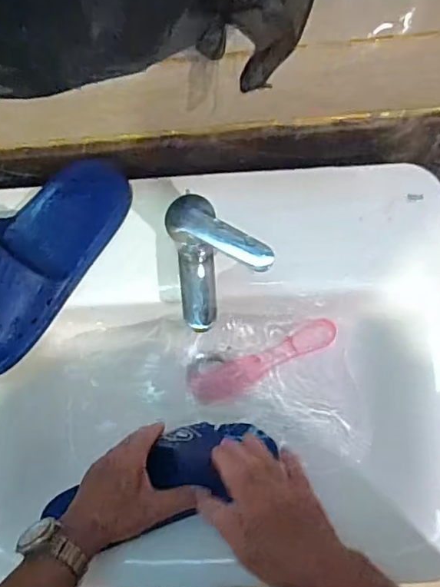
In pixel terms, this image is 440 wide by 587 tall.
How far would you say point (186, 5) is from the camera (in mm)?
382

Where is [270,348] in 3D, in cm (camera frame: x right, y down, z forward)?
(6.3, 7.5, 68.3)

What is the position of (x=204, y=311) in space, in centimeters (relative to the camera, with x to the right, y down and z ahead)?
(-1.6, 2.3, 54.0)

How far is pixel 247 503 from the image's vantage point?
0.488 m

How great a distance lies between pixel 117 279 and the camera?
2.133ft

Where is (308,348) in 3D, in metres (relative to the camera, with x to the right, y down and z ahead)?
(0.108, 0.074, 0.674)

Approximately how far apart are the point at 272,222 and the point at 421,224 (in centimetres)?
16.5

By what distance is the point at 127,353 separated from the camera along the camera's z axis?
0.658 m

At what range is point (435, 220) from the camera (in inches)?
24.22

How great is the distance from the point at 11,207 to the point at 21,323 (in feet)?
0.507

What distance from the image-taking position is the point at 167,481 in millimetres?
532

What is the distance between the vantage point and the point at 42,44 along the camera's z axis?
406 millimetres

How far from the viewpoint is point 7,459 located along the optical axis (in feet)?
1.913

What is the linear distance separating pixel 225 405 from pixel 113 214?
9.82 inches

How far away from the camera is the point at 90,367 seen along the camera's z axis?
645 millimetres

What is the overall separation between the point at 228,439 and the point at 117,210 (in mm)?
275
